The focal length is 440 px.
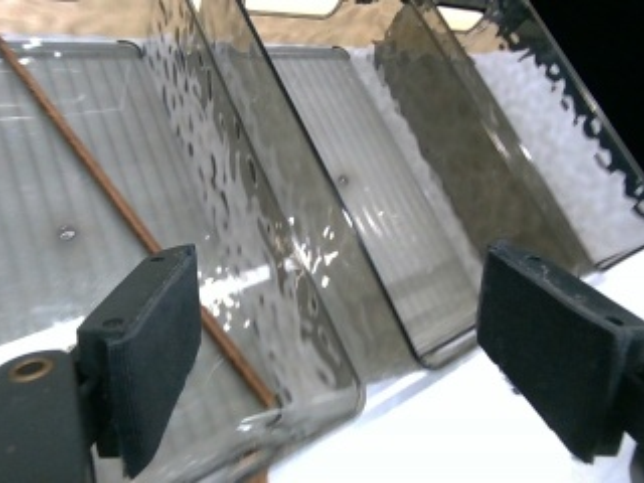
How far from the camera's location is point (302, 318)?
0.20 metres

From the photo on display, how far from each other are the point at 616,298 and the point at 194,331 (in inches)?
18.00

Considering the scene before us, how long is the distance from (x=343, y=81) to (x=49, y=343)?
29.3cm

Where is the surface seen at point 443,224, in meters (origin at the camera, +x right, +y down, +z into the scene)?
(0.097, -0.014, 0.354)

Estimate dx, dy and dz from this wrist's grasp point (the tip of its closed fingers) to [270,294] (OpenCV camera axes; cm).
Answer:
(-3.1, 1.9, 10.0)

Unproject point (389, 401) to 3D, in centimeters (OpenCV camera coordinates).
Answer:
(4.0, 9.7, 26.5)

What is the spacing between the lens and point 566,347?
0.252ft

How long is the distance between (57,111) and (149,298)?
0.22 metres

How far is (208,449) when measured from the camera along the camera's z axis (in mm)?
204

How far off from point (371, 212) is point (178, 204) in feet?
0.46

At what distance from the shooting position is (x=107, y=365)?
0.06 meters

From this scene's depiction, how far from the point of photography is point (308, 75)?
355mm

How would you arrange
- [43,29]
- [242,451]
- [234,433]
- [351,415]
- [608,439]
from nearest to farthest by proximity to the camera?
[608,439] < [351,415] < [242,451] < [234,433] < [43,29]

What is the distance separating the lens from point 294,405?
0.21 metres

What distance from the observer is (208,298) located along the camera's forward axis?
23.6cm

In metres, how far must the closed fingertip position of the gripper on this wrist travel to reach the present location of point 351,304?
0.11

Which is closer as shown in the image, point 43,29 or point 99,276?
point 99,276

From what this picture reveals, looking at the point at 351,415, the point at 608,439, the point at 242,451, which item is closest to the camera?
the point at 608,439

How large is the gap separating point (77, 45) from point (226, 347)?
208 mm

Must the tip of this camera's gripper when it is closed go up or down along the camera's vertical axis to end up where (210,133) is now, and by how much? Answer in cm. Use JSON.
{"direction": "up", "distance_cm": 6.5}

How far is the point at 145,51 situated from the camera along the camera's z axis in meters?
0.28

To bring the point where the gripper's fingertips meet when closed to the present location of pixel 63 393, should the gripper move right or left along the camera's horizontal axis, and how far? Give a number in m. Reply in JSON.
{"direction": "left", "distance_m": 0.040}

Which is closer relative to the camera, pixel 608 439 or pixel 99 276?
pixel 608 439

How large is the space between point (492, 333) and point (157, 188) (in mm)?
209

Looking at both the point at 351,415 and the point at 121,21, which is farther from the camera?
the point at 121,21

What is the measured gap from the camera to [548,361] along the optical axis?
0.266 ft

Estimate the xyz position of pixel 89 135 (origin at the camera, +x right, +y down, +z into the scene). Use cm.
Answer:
(-13.3, -6.1, 24.4)
